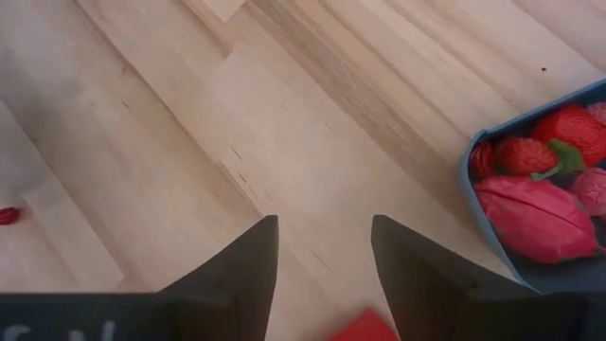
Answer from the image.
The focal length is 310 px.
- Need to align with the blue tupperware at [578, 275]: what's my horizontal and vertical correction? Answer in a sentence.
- To center the blue tupperware at [578, 275] on the tool axis, the gripper moves 14.7 centimeters to the right and 5.9 centimeters down.
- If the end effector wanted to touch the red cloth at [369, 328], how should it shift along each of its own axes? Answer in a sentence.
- Relative to the gripper's fingertips, the red cloth at [369, 328] is positioned 4.1 centimeters to the right, 13.2 centimeters down and 7.6 centimeters forward.
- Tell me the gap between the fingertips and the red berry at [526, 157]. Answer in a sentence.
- The distance from the fingertips to the red berry at [526, 157] is 15.0 centimeters.
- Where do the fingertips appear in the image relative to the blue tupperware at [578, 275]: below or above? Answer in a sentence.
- The fingertips appear above the blue tupperware at [578, 275] in the image.
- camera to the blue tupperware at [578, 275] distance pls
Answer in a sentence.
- Seen from the camera, the blue tupperware at [578, 275] lies at a depth of 17.2 centimeters.
